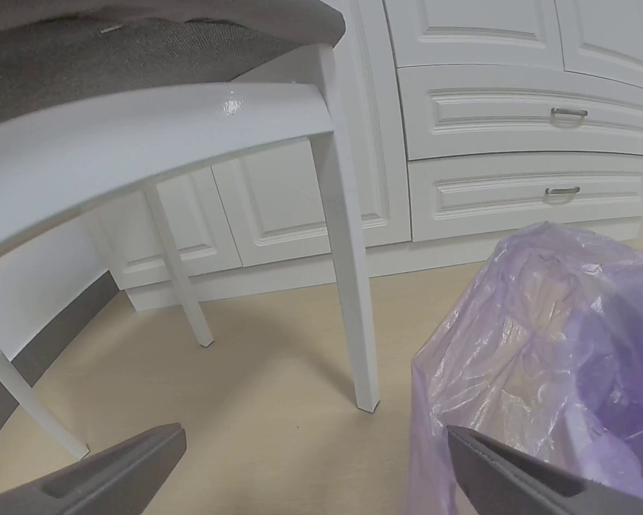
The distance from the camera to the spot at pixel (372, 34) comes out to 18.0 in.
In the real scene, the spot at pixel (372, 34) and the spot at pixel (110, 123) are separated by 21.8 in, point to point.
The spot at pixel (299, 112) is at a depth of 7.2 in.
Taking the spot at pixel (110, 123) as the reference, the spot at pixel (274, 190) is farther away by 20.0 in.
